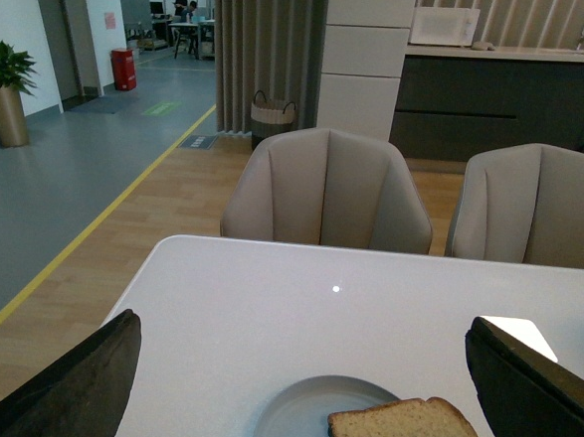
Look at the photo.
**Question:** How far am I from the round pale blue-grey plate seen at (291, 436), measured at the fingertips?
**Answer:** 396 mm in a straight line.

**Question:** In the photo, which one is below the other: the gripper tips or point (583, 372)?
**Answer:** Point (583, 372) appears below the gripper tips in the photo.

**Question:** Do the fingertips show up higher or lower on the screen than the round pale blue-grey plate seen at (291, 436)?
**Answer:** The fingertips are higher in the photo.

